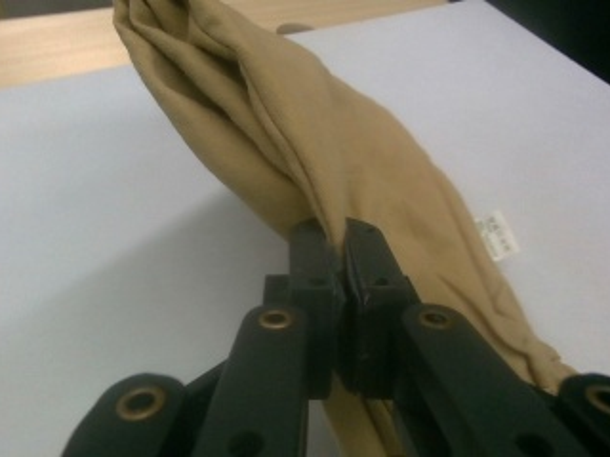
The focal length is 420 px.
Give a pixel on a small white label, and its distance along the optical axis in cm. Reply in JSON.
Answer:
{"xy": [496, 235], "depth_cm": 25.1}

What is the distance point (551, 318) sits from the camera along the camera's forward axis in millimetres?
224

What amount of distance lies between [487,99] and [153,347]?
0.317 meters

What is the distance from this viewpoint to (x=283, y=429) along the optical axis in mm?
49

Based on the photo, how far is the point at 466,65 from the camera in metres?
0.370

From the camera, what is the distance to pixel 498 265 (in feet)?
0.776

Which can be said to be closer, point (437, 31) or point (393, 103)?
point (393, 103)

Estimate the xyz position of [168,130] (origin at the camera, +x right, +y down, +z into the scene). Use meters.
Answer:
(-0.077, -0.055, 0.230)

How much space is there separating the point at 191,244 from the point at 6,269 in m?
0.074

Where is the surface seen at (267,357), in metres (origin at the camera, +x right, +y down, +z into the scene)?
(-0.006, 0.020, 0.063)

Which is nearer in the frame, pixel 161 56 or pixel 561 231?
pixel 161 56

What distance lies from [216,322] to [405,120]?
20.0 centimetres

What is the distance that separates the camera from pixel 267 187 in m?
0.116

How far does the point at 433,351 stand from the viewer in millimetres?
65

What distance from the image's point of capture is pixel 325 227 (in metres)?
0.105

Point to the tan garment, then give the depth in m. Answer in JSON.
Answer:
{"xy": [317, 151], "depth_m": 0.110}

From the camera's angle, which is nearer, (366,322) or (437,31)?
(366,322)

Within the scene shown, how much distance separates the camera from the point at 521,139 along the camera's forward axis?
321 mm

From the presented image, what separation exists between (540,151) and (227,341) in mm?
279
